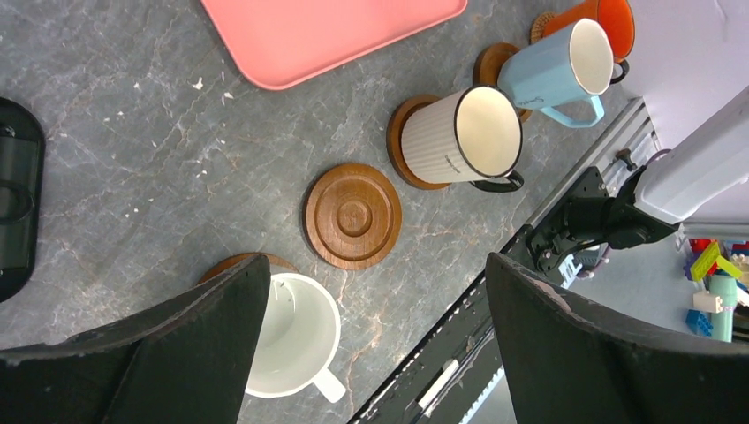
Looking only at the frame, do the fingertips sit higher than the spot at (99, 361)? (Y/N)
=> Y.
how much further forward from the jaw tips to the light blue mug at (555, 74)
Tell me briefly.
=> 299 mm ahead.
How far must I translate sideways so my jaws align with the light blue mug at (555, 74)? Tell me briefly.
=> Roughly 195 mm right.
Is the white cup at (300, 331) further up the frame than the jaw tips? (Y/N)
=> N.
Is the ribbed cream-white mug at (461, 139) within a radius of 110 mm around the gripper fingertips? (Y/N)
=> N
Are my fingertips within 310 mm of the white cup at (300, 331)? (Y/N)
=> Y
